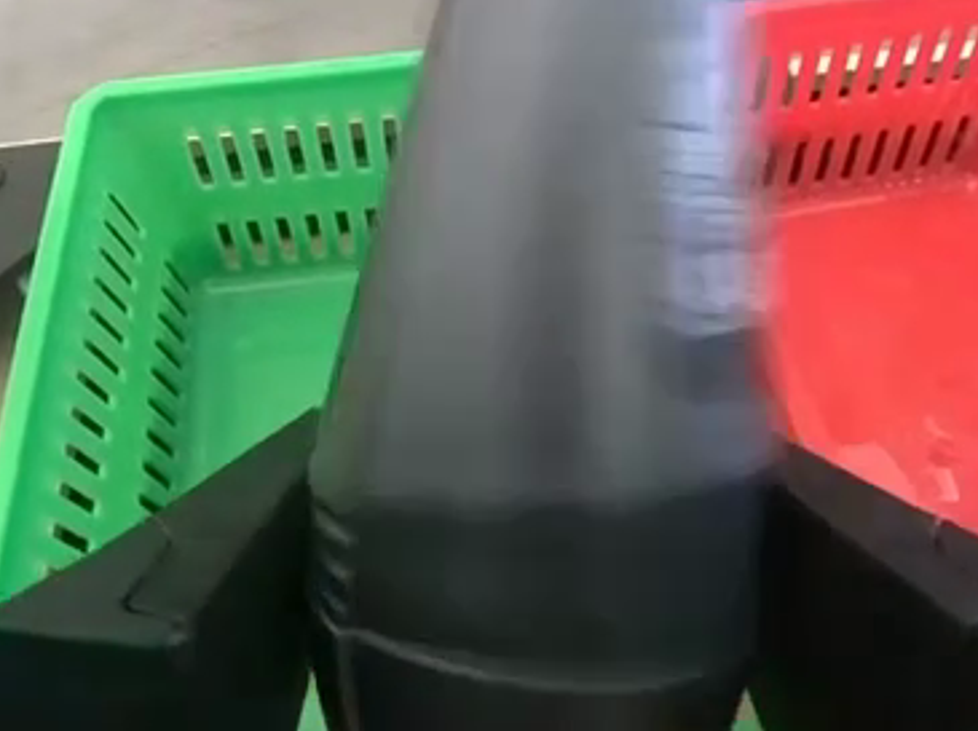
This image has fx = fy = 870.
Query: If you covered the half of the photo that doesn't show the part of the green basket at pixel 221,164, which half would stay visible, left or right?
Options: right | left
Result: left
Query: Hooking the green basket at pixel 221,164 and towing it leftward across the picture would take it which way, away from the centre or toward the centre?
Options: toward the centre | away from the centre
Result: away from the centre
